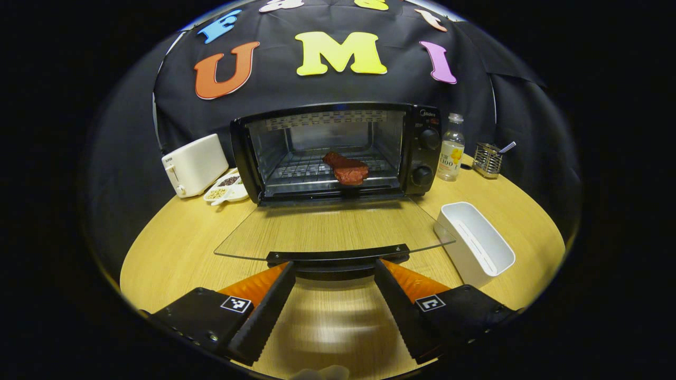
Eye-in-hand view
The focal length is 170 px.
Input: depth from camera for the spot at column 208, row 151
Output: About 0.39 m.
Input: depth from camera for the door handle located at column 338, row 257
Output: About 0.15 m.
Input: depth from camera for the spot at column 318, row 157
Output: About 0.40 m.
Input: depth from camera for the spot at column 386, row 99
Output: About 0.49 m.
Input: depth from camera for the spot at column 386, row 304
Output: About 0.14 m.
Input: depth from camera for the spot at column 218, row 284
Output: About 0.15 m.
